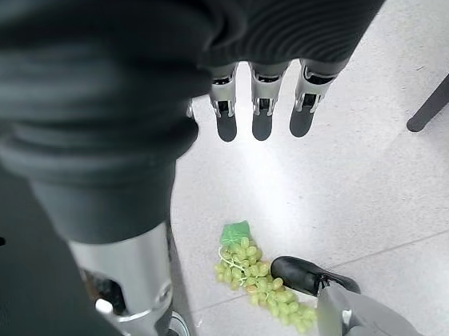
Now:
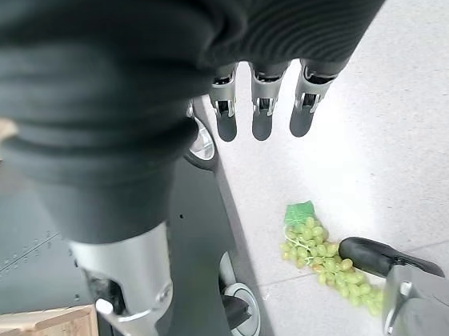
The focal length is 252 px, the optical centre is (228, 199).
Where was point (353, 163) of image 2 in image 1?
[284, 186]
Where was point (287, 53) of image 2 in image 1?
on the gripper
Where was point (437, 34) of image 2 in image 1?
[352, 79]
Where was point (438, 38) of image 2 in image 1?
[353, 83]
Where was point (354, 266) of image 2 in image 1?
[284, 284]
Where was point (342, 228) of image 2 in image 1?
[273, 247]
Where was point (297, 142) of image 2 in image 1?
[236, 163]
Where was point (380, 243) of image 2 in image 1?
[307, 261]
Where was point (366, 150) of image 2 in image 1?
[295, 174]
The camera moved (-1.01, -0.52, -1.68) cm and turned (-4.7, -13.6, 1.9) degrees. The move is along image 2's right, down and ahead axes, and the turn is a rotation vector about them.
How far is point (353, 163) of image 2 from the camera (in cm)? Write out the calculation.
Match in image 1: (284, 186)
Lens distortion: small
With the camera's turn undone = (284, 186) rotated by (4.7, 13.6, -1.9) degrees = (352, 160)
Shift in y = 160 − 163 = -3 px, too small to triangulate
Depth ≈ 55.8 cm
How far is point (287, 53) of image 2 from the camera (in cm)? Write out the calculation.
Match in image 1: it moves with the camera, so can't triangulate
Depth ≈ 8.2 cm
